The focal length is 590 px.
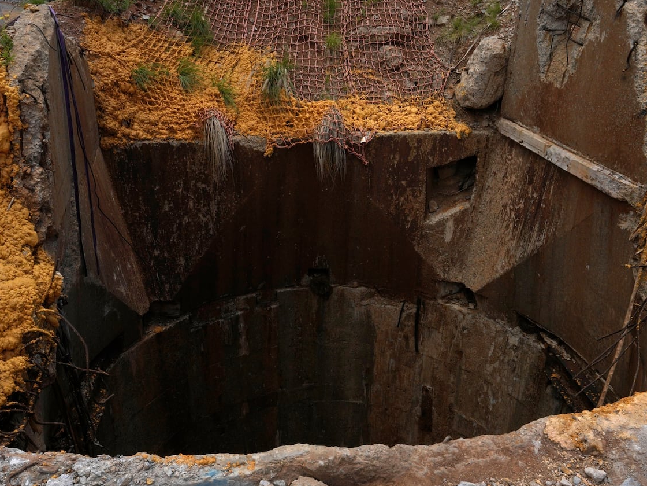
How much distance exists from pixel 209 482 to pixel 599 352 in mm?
3634

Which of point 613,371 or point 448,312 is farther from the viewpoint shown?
point 448,312

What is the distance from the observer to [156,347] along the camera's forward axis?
5695 mm

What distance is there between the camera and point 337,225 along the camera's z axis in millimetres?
6175

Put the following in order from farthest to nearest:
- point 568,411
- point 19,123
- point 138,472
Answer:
point 568,411 > point 19,123 > point 138,472

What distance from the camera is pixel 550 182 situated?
16.9 ft

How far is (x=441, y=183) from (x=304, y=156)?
1.42 metres

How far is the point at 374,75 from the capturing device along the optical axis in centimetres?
619

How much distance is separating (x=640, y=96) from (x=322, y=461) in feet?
11.1

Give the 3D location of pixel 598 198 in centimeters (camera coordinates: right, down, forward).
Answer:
(209, -34, 467)

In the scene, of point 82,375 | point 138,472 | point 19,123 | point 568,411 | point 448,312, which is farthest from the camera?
point 448,312

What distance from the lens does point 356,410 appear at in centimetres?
714

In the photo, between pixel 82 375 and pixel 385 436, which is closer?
pixel 82 375

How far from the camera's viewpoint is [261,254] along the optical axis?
20.3 feet

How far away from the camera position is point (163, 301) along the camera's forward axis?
577 cm

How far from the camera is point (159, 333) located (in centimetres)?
571

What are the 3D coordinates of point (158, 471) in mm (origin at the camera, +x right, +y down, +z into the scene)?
(-686, 947, 2413)

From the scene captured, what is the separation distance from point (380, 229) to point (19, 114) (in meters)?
3.59

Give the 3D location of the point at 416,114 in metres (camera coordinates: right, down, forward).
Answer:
(0.89, -1.24, 5.79)

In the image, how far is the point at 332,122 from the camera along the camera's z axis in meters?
5.64

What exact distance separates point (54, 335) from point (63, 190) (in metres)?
1.24

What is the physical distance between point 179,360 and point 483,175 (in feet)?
11.7

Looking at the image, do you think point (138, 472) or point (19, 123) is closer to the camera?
point (138, 472)
